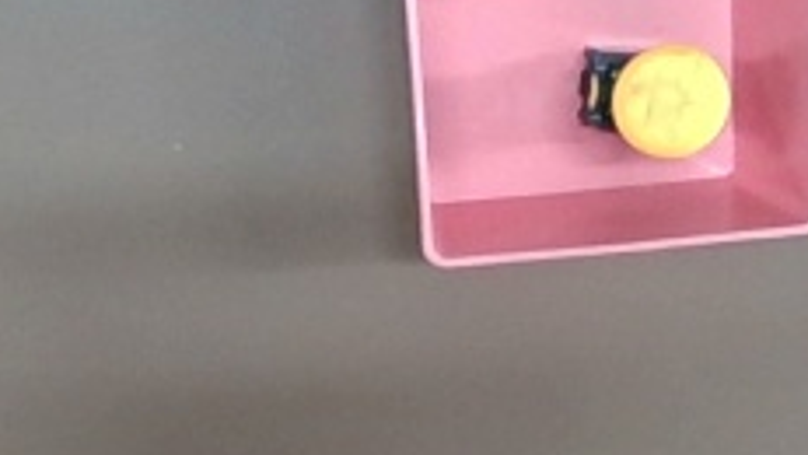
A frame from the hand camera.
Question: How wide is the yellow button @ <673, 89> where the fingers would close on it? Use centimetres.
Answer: Just about 3.9 centimeters.

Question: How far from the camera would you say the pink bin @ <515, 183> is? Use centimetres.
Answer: That's 54.5 centimeters.

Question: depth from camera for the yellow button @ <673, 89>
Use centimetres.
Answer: About 45.7 centimeters from the camera.

